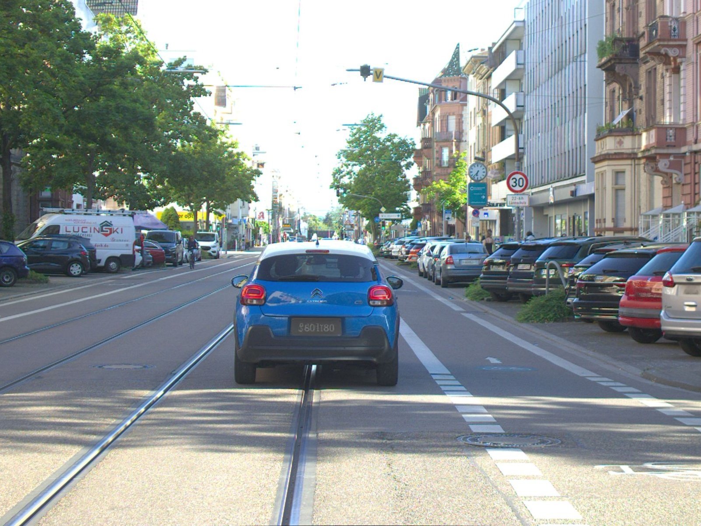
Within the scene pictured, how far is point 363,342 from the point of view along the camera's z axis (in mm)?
14648

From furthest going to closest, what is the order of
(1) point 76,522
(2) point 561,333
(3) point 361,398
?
(2) point 561,333 → (3) point 361,398 → (1) point 76,522

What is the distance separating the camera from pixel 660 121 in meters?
59.3

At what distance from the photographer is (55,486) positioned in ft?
30.3

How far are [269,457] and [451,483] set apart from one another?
167 centimetres

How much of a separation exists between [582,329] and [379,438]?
15.8 meters

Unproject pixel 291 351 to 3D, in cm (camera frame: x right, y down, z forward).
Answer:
(-58, 86, 1460)

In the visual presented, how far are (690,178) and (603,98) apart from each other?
21.3 metres

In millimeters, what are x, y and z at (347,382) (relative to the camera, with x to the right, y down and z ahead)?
(-33, 1267, 15973)

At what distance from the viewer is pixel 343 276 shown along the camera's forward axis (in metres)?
14.8

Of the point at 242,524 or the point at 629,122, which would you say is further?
the point at 629,122

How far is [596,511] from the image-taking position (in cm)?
847

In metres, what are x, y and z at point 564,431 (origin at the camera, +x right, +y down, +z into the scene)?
(1.71, 1.33, 11.97)

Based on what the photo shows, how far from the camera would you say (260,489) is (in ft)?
30.1

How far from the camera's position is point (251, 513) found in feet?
27.9

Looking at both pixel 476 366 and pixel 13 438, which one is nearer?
pixel 13 438

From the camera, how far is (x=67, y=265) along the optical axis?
57.3 meters

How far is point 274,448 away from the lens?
11.0 meters

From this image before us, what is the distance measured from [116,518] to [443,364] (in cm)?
1068

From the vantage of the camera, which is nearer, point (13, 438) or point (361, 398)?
point (13, 438)

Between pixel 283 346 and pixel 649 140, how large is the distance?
47871 millimetres

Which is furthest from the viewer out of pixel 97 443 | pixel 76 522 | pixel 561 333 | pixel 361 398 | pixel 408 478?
pixel 561 333

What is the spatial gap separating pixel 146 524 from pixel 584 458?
3.64 meters
